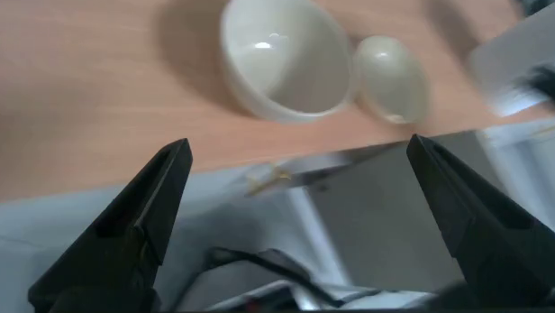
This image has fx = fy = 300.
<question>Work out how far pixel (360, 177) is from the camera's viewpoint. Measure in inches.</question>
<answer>33.4 in</answer>
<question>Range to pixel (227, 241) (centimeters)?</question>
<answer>98.9 cm</answer>
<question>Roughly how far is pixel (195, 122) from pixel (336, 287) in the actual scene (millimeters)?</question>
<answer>1049 mm</answer>
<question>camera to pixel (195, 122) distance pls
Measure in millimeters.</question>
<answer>239 mm</answer>
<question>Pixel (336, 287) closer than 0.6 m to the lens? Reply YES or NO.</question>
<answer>NO</answer>
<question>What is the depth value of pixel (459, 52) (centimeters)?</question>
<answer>52.4 cm</answer>
